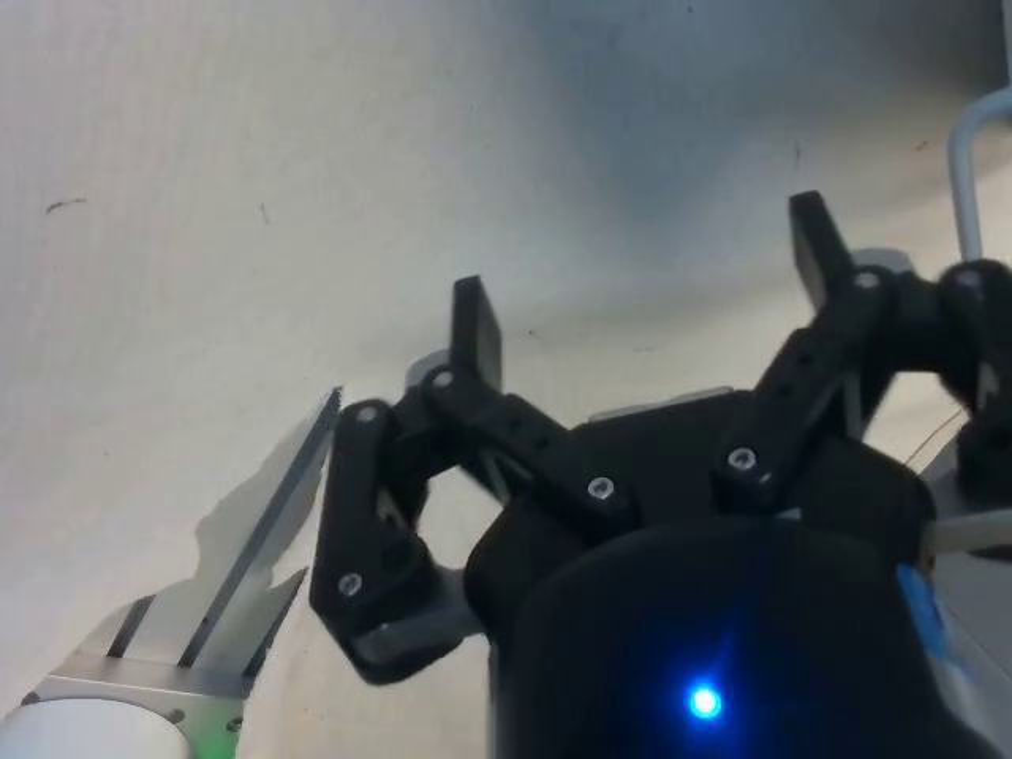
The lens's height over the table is 42 cm.
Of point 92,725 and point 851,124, point 92,725 is higher.
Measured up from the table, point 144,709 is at 2 cm.
